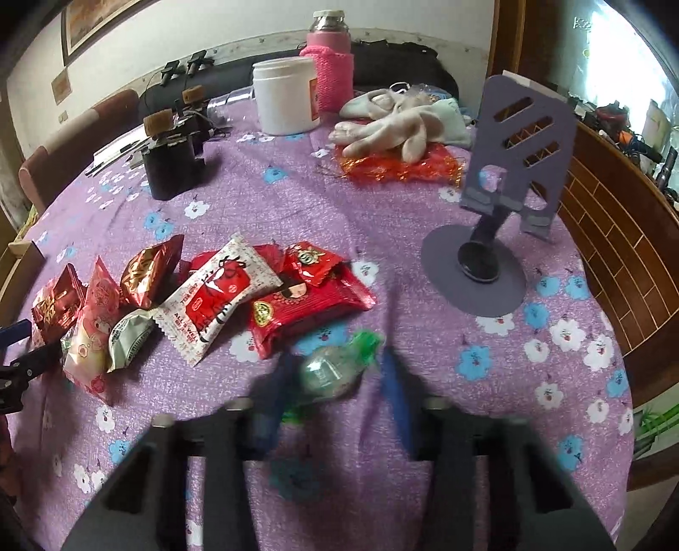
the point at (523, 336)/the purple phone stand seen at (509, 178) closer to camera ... purple phone stand seen at (509, 178)
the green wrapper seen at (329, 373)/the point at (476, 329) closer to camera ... green wrapper seen at (329, 373)
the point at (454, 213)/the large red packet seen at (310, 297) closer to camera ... large red packet seen at (310, 297)
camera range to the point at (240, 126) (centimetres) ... 32.8
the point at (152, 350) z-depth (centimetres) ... 12.7
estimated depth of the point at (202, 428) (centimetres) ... 6.6
